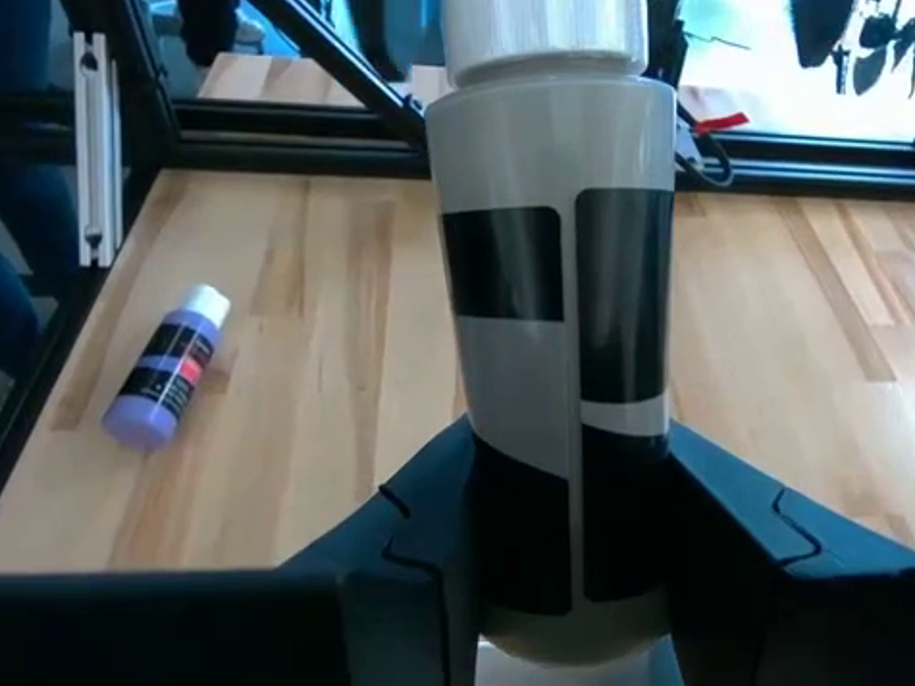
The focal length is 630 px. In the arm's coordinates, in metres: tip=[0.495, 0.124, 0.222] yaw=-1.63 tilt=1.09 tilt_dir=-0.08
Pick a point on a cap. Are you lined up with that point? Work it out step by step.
Cap: at (501, 26)
Spot straight below the gripper: (578, 442)
Offset right in the picture ~ -0.015 m
Offset up in the picture ~ 0.016 m
Picture right, in the arm's axes = (cos(yaw), sin(yaw)) = (cos(-1.63), sin(-1.63)) = (-0.059, -0.998)
Picture up, in the arm's axes = (-sin(yaw), cos(yaw)) = (0.998, -0.059)
Move = offset right * picture right + offset up * picture up = -0.015 * (-0.059, -0.998) + 0.016 * (0.998, -0.059) = (0.017, 0.014) m
New position = tip + move = (0.495, 0.124) + (0.017, 0.014) = (0.512, 0.138) m
Distance to move = sqrt(0.017**2 + 0.014**2) = 0.022 m
Lined up (within 0.02 m)? 0.022 >= 0.02, so no
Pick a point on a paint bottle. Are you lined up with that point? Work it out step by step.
Paint bottle: at (141, 419)
Spot straight below the gripper: (578, 442)
Offset right in the picture ~ -0.197 m
Offset up in the picture ~ 0.124 m
Picture right, in the arm's axes = (cos(yaw), sin(yaw)) = (cos(-1.63), sin(-1.63)) = (-0.059, -0.998)
Picture up, in the arm's axes = (-sin(yaw), cos(yaw)) = (0.998, -0.059)
Move = offset right * picture right + offset up * picture up = -0.197 * (-0.059, -0.998) + 0.124 * (0.998, -0.059) = (0.135, 0.189) m
New position = tip + move = (0.495, 0.124) + (0.135, 0.189) = (0.630, 0.313) m
Distance to move = sqrt(0.135**2 + 0.189**2) = 0.232 m
Lined up (within 0.02 m)? 0.232 >= 0.02, so no
